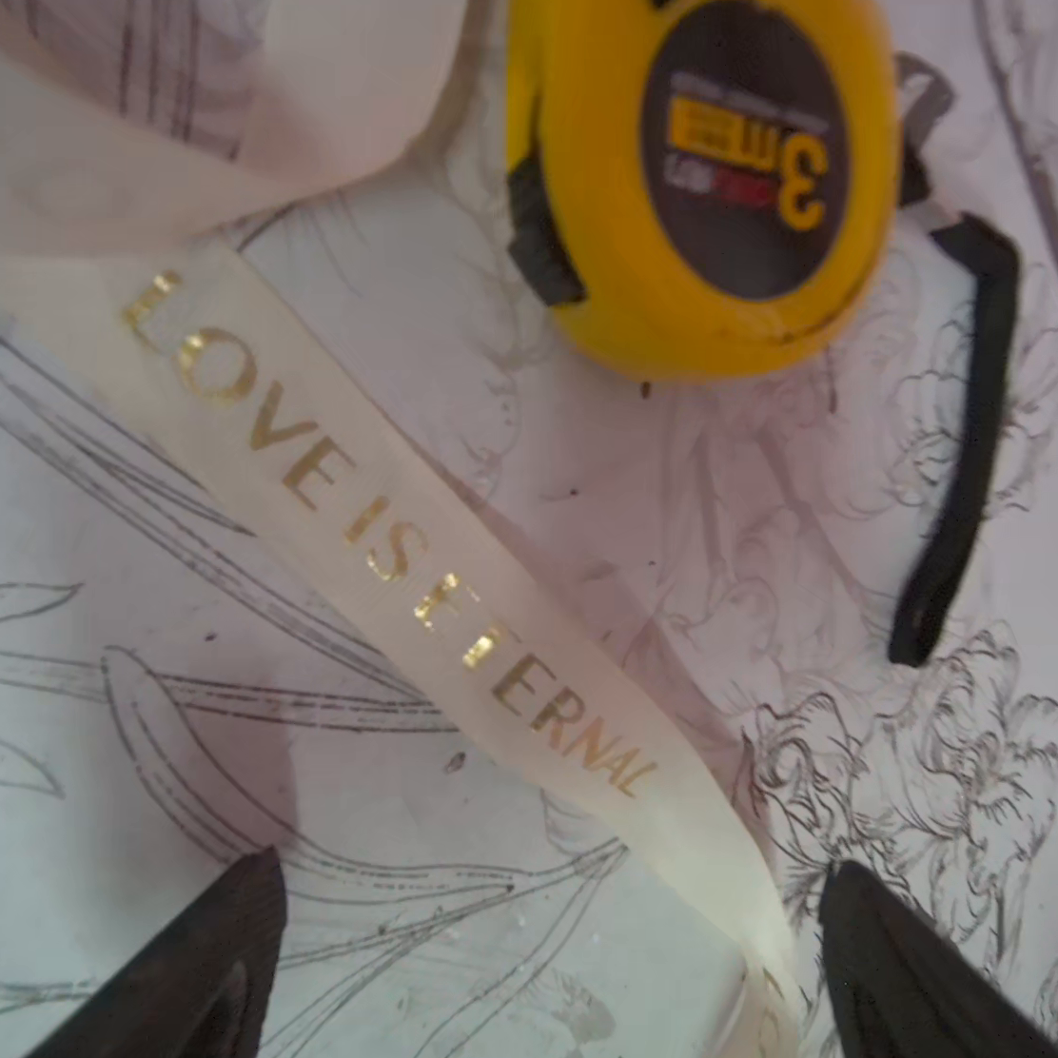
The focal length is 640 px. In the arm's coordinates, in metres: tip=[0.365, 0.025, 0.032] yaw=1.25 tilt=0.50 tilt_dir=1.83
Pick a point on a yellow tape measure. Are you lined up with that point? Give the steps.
Yellow tape measure: at (701, 95)
Where the gripper would land: (484, 805)
Error right in the image ≈ 0.022 m
Error up in the image ≈ 0.103 m
Image right, in the arm's axes = (cos(yaw), sin(yaw)) = (cos(1.25), sin(1.25)) = (0.315, 0.949)
Image up, in the arm's axes = (-sin(yaw), cos(yaw)) = (-0.949, 0.315)
Move = error right * image right + error up * image up = 0.022 * (0.315, 0.949) + 0.103 * (-0.949, 0.315) = (-0.091, 0.053) m
Goal = tip + move = (0.365, 0.025) + (-0.091, 0.053) = (0.274, 0.078) m
Distance to move = sqrt((-0.091)^2 + 0.053^2) = 0.105 m
Lined up (within 0.02 m)? 0.105 >= 0.02, so no
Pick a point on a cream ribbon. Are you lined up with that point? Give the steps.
Cream ribbon: at (194, 348)
Where the gripper would land: (484, 805)
Error right in the image ≈ -0.038 m
Error up in the image ≈ 0.074 m
Image right, in the arm's axes = (cos(yaw), sin(yaw)) = (cos(1.25), sin(1.25)) = (0.315, 0.949)
Image up, in the arm's axes = (-sin(yaw), cos(yaw)) = (-0.949, 0.315)
Move = error right * image right + error up * image up = -0.038 * (0.315, 0.949) + 0.074 * (-0.949, 0.315) = (-0.082, -0.013) m
Goal = tip + move = (0.365, 0.025) + (-0.082, -0.013) = (0.283, 0.012) m
Distance to move = sqrt((-0.082)^2 + (-0.013)^2) = 0.083 m
Lined up (within 0.02 m)? 0.083 >= 0.02, so no
